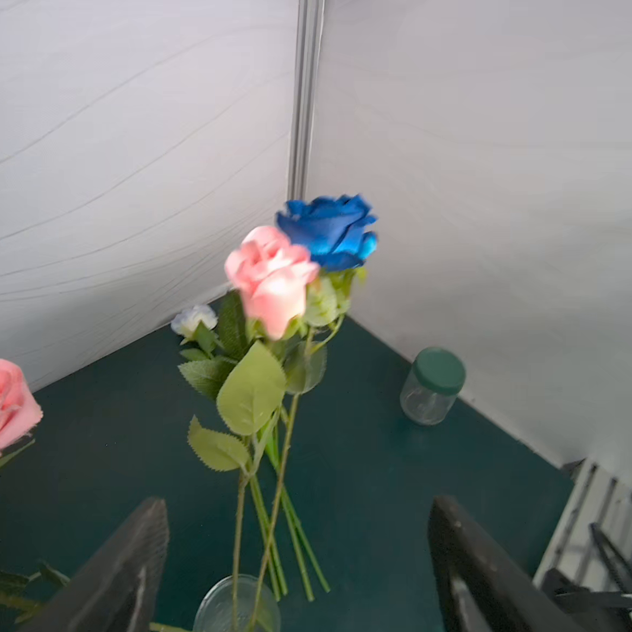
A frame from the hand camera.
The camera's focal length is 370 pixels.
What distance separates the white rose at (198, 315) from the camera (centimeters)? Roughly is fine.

74 centimeters

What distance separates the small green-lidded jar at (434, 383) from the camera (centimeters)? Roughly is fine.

59 centimeters

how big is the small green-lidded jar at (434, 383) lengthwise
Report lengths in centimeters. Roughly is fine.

13 centimeters

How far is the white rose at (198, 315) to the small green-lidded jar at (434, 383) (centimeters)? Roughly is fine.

46 centimeters

